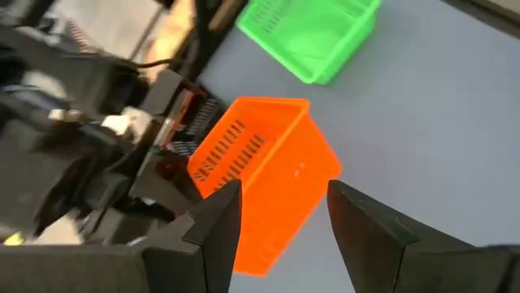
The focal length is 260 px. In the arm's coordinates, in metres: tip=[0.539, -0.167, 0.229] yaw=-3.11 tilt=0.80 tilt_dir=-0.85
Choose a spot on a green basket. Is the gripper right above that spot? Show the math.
Green basket: pixel (311, 32)
Going straight down, the gripper lands at: (383, 205)
Offset right in the image ≈ -0.065 m
Offset up in the image ≈ 0.236 m
Image right, in the arm's axes = (cos(yaw), sin(yaw)) = (cos(-3.11), sin(-3.11)) = (-1.000, -0.032)
Image up, in the arm's axes = (-sin(yaw), cos(yaw)) = (0.032, -1.000)
Move = offset right × image right + offset up × image up = -0.065 × (-1.000, -0.032) + 0.236 × (0.032, -1.000) = (0.073, -0.234) m
Target = tip + move = (0.539, -0.167) + (0.073, -0.234) = (0.612, -0.401) m
Distance to move = √(0.073² + (-0.234)²) = 0.245 m
Lined up (within 0.02 m)? 0.245 ≥ 0.02, so no
